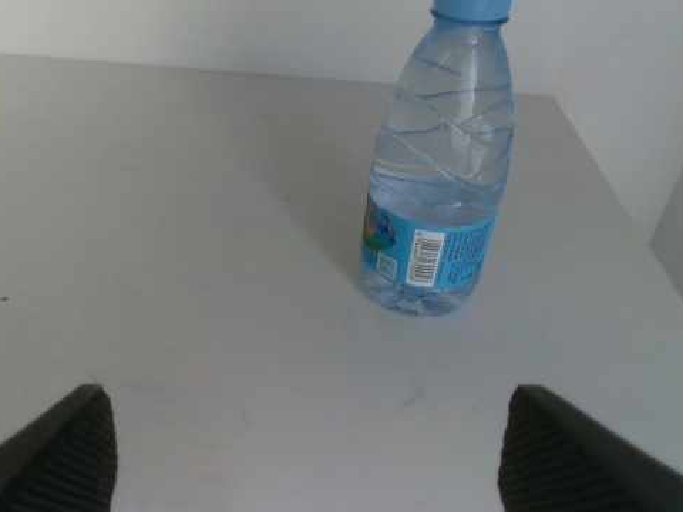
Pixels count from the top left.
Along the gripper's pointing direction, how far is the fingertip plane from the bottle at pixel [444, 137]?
approximately 17.9 cm
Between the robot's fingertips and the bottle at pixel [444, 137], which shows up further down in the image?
the robot's fingertips
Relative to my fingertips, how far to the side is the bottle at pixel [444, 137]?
6.5 cm to the right
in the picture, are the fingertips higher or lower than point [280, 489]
higher
